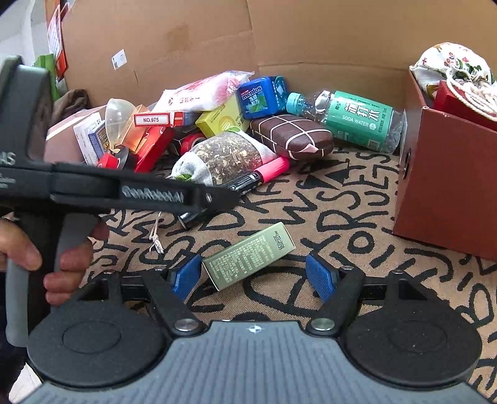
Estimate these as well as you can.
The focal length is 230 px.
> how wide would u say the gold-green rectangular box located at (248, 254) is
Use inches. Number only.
0.8
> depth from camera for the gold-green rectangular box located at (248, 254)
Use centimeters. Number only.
13.1
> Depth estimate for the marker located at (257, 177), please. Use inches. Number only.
9.7
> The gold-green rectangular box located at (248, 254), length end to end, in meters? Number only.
0.053
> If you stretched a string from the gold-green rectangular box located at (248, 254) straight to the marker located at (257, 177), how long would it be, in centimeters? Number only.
12.9
